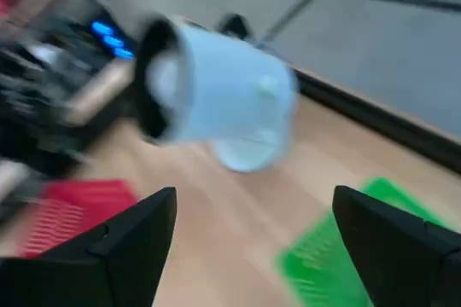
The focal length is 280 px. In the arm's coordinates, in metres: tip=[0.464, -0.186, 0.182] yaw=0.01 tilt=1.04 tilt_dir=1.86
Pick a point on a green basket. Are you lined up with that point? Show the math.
Green basket: pixel (315, 263)
Spot straight below the gripper: (332, 282)
Offset right in the picture ~ -0.009 m
Offset up in the picture ~ 0.013 m
Picture right, in the arm's axes = (cos(yaw), sin(yaw)) = (cos(0.01), sin(0.01)) = (1.000, 0.010)
Picture up, in the arm's axes = (-sin(yaw), cos(yaw)) = (-0.010, 1.000)
Move = offset right * picture right + offset up * picture up = -0.009 * (1.000, 0.010) + 0.013 * (-0.010, 1.000) = (-0.009, 0.013) m
Target = tip + move = (0.464, -0.186) + (-0.009, 0.013) = (0.455, -0.173) m
Length of the move = sqrt((-0.009)**2 + 0.013**2) = 0.016 m
Lined up (within 0.02 m)? 0.016 < 0.02, so yes
